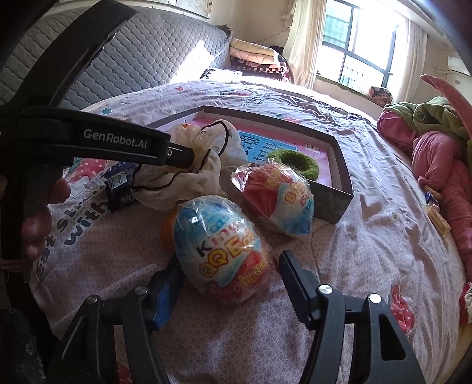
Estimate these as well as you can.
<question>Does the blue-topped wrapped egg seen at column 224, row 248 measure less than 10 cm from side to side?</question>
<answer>Yes.</answer>
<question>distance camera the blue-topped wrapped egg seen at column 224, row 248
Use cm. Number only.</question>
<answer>8.7</answer>
